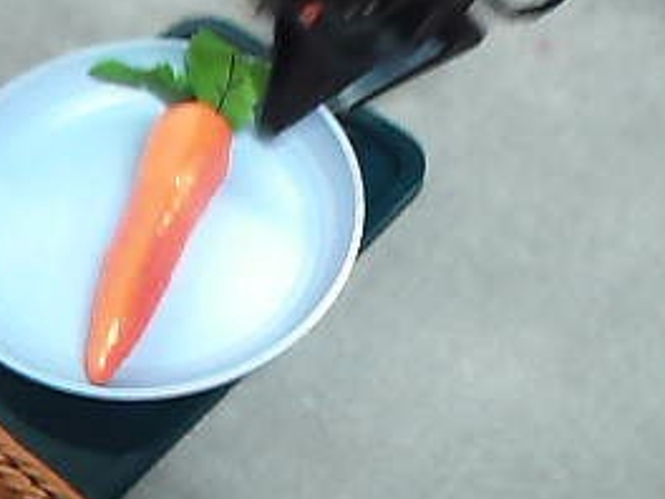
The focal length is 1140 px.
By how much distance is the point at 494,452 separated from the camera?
49.2 centimetres

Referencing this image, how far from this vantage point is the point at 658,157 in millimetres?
586

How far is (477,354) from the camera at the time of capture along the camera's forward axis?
0.52 meters

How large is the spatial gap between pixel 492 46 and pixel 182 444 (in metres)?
0.28

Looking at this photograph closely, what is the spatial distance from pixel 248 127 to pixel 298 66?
0.356ft

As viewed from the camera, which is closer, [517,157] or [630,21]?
[517,157]

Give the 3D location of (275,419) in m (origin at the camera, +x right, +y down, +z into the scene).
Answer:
(-0.025, 0.075, 0.497)

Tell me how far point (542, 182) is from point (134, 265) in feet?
0.68

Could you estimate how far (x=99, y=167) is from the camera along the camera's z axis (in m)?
0.56

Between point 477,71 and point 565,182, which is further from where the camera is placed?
point 477,71

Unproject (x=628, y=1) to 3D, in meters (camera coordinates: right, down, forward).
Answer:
(0.156, -0.131, 0.646)

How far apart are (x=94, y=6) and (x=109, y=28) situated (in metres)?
0.02

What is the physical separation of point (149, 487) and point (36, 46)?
266 millimetres

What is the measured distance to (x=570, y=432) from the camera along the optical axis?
0.50 metres

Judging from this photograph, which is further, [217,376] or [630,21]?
[630,21]

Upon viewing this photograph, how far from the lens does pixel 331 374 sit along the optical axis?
1.675 ft

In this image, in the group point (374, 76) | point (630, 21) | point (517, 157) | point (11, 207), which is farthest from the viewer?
point (630, 21)

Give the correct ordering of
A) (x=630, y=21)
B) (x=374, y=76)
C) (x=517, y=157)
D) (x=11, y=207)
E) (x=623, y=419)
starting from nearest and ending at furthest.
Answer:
(x=374, y=76) → (x=623, y=419) → (x=11, y=207) → (x=517, y=157) → (x=630, y=21)

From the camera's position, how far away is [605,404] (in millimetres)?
507

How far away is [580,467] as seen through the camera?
49.0cm

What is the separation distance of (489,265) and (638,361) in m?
0.08

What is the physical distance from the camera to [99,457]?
1.572 ft

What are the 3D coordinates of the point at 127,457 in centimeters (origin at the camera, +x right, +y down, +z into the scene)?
(-8.8, 8.9, 48.0)
